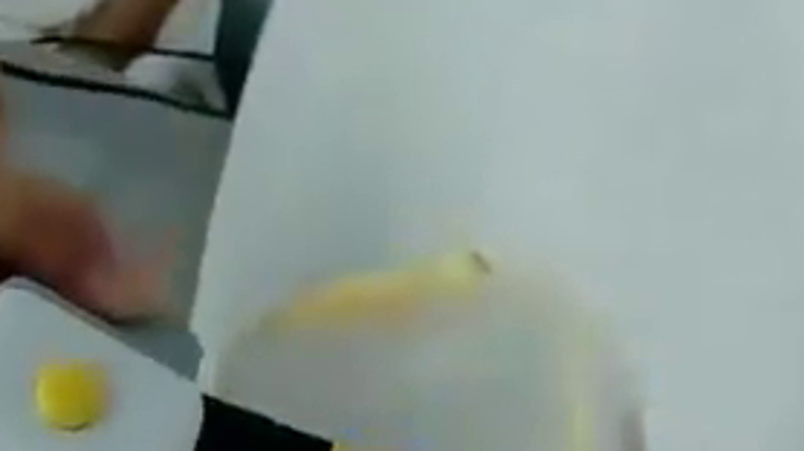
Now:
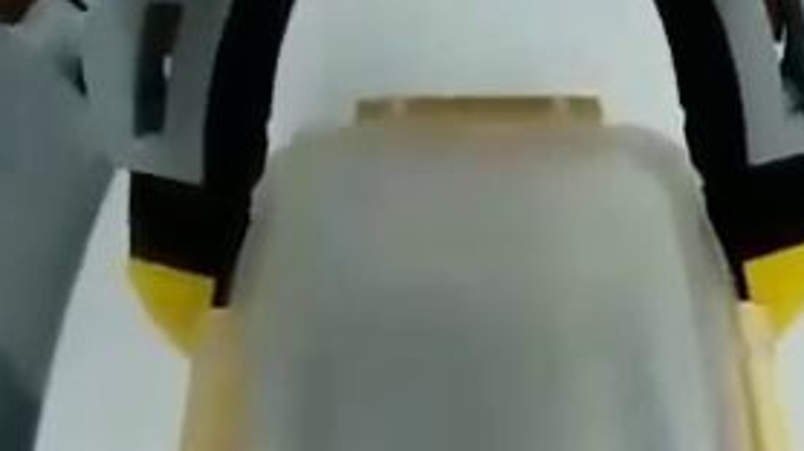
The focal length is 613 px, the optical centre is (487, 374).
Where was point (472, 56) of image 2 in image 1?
out of view
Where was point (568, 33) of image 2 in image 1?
out of view
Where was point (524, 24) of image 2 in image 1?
out of view
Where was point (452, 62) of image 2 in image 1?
out of view
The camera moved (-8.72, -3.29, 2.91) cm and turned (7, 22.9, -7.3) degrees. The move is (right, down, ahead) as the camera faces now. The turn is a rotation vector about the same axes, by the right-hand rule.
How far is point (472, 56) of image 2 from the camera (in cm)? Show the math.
Same point in image 1: out of view, so can't triangulate
Depth ~ 25.5 cm
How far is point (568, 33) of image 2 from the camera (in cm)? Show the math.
Same point in image 1: out of view, so can't triangulate
Depth ~ 26.5 cm
